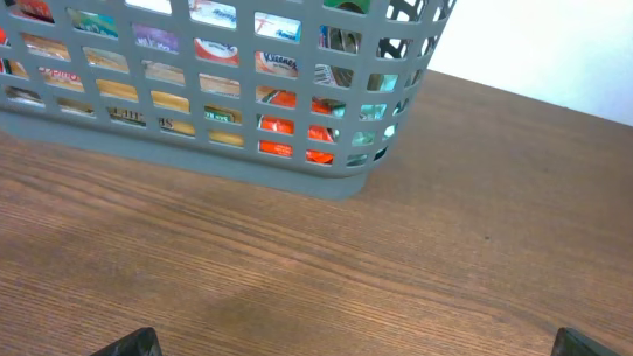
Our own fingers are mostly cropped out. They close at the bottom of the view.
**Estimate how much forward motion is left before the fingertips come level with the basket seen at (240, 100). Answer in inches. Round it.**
approx. 8 inches

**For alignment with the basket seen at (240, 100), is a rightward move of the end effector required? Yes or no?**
no

